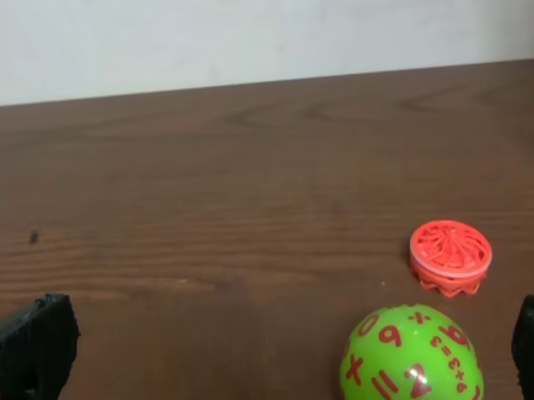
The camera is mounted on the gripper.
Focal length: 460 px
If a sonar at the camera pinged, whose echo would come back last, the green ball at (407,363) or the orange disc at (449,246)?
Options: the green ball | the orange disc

the orange disc

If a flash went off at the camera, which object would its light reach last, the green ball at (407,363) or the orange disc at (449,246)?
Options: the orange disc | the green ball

the orange disc

